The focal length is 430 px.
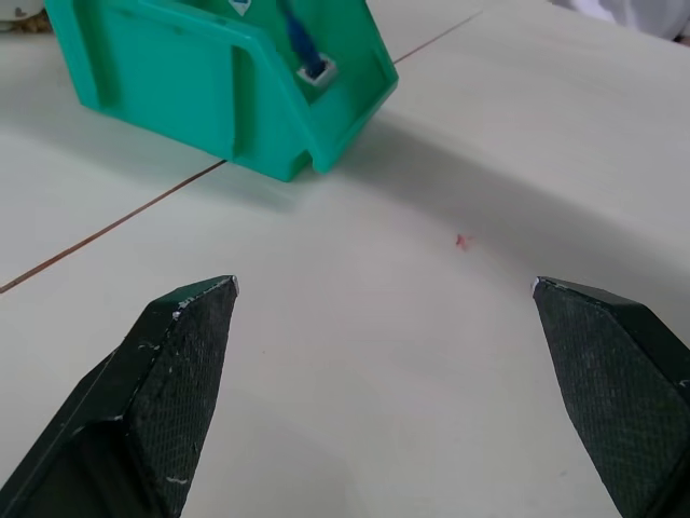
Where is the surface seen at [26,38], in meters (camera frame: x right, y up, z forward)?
(-0.236, 0.165, 0.312)

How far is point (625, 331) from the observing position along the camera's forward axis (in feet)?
0.228

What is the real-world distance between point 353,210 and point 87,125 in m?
0.171

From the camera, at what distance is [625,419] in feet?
0.226

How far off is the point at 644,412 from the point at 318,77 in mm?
239

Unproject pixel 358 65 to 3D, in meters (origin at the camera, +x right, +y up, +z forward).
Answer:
(0.008, 0.120, 0.260)

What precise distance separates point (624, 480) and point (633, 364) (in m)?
0.020

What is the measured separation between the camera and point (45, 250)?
0.192m

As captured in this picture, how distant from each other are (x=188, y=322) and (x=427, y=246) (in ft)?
0.560

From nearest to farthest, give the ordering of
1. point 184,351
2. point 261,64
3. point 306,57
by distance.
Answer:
1. point 184,351
2. point 261,64
3. point 306,57

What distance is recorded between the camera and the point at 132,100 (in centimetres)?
24.0

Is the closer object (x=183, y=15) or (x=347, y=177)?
(x=183, y=15)

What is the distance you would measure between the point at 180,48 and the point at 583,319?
0.669 ft

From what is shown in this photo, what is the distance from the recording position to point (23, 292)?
0.176 meters

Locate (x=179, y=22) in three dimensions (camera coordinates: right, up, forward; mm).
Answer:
(-74, 106, 187)

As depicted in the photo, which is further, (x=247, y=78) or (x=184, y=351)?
(x=247, y=78)

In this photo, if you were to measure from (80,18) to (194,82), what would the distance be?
7.0cm

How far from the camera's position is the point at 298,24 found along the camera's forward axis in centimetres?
25.8

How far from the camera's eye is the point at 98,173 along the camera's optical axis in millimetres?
233

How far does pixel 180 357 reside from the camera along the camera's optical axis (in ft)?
0.229

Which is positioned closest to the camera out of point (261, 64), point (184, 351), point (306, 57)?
point (184, 351)

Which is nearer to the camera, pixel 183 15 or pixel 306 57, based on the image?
pixel 183 15

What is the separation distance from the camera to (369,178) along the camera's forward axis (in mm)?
263
